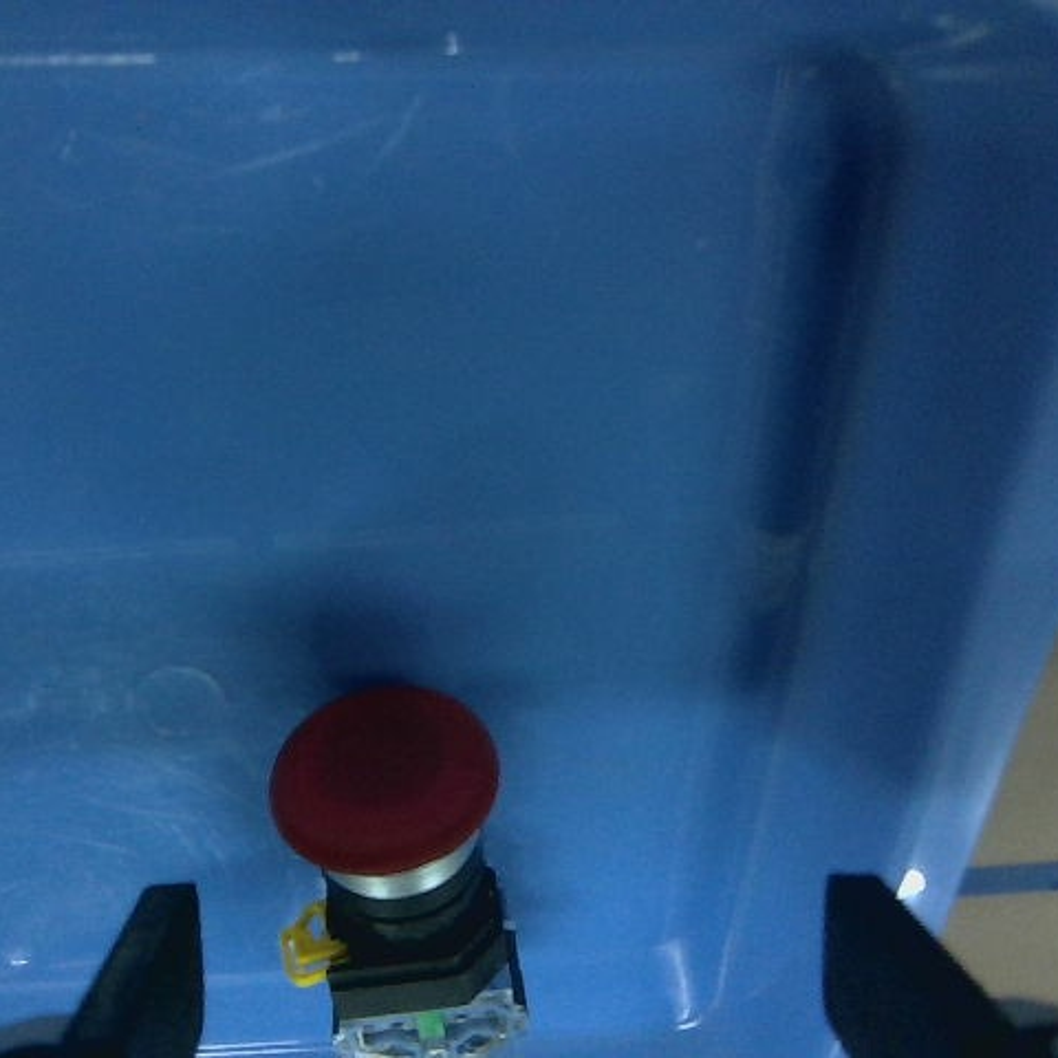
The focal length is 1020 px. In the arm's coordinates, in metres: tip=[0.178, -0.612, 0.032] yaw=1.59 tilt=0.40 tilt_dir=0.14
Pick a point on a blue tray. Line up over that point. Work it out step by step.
Blue tray: pixel (627, 375)
Spot straight below the gripper: (478, 730)
Gap right in the picture ≈ 0.023 m
Gap up in the picture ≈ 0.072 m
Picture right, in the arm's axes = (cos(yaw), sin(yaw)) = (cos(1.59), sin(1.59)) = (-0.019, 1.000)
Picture up, in the arm's axes = (-sin(yaw), cos(yaw)) = (-1.000, -0.019)
Move = gap right * picture right + gap up * picture up = 0.023 * (-0.019, 1.000) + 0.072 * (-1.000, -0.019) = (-0.072, 0.022) m
Goal = tip + move = (0.178, -0.612) + (-0.072, 0.022) = (0.106, -0.590) m
Distance to move = sqrt((-0.072)^2 + 0.022^2) = 0.075 m
Already lined up (within 0.02 m)? 0.075 >= 0.02, so no
